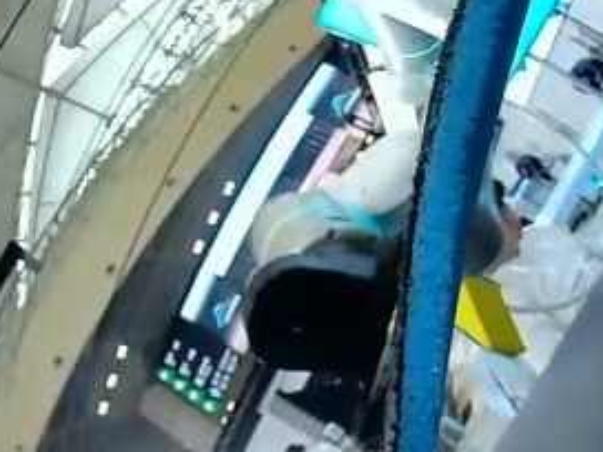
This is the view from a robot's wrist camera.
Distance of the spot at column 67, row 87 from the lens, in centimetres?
about 518.2 centimetres
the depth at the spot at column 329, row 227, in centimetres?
about 37.4 centimetres
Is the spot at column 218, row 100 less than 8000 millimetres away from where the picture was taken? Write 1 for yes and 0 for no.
1
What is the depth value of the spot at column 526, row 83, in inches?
about 156.1 inches
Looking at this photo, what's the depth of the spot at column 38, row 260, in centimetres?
about 558.1 centimetres
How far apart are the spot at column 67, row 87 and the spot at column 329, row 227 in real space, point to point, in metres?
about 5.949 metres
